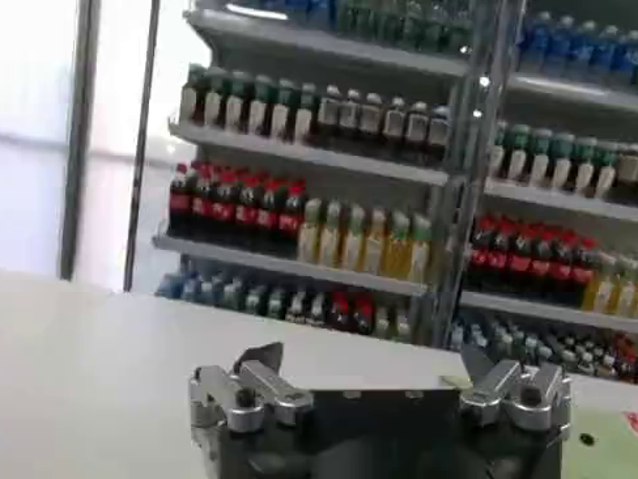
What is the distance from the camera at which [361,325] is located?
1401 mm

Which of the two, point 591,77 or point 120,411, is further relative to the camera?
point 591,77

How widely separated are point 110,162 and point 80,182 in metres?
0.164

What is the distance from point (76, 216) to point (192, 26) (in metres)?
1.115

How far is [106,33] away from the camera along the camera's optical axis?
78.13 inches

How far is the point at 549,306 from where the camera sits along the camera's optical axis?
4.391 ft

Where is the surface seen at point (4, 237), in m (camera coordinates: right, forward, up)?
(-1.457, 2.099, 0.008)

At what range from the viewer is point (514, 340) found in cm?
141.3

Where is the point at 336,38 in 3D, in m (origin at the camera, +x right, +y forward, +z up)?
(0.055, 1.306, 0.605)

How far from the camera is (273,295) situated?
1.509m

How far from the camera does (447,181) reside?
134.0cm

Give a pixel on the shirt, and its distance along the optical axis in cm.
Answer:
(616, 436), 45.4 cm

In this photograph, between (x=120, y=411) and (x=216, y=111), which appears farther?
(x=216, y=111)

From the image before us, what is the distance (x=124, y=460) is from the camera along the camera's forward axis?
0.363 metres

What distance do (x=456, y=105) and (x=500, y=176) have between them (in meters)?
0.272

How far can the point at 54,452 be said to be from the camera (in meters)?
0.362

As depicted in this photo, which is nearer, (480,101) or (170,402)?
(170,402)

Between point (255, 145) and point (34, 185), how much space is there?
128.4 centimetres
